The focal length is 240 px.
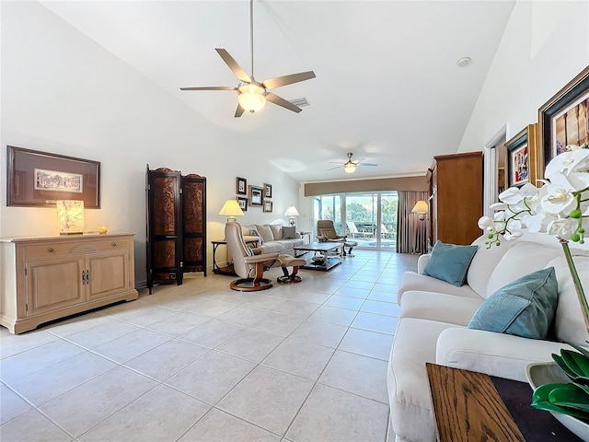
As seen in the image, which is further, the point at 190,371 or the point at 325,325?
the point at 325,325

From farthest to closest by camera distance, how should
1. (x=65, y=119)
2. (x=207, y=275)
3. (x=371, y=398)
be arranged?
1. (x=207, y=275)
2. (x=65, y=119)
3. (x=371, y=398)

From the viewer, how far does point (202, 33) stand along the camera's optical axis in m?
2.77

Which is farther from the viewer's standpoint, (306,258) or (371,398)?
(306,258)

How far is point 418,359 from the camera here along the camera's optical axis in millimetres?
1016

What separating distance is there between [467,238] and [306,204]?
6.03m

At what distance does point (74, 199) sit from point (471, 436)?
158 inches

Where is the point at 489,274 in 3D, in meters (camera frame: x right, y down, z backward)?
(1.51, 0.42, -1.84)

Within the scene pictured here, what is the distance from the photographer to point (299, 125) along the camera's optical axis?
186 inches

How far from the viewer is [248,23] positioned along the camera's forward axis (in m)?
2.58

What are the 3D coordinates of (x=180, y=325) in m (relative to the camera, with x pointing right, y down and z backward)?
(-1.13, 1.04, -2.34)

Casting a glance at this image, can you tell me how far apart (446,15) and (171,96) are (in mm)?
3980

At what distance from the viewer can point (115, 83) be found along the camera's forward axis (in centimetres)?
329

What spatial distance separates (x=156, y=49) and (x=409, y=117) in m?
4.00

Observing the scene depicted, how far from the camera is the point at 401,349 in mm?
1112

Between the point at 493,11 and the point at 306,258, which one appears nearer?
the point at 493,11

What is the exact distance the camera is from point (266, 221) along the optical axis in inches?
269

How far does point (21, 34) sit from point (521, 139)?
16.3 ft

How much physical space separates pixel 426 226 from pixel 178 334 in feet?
23.1

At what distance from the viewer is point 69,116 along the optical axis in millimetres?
2850

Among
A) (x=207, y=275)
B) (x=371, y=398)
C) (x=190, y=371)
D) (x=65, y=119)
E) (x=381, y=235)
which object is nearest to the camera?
(x=371, y=398)

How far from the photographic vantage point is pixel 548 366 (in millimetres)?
654

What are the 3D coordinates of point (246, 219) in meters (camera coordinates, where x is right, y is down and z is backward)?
(-1.24, -0.04, -6.05)
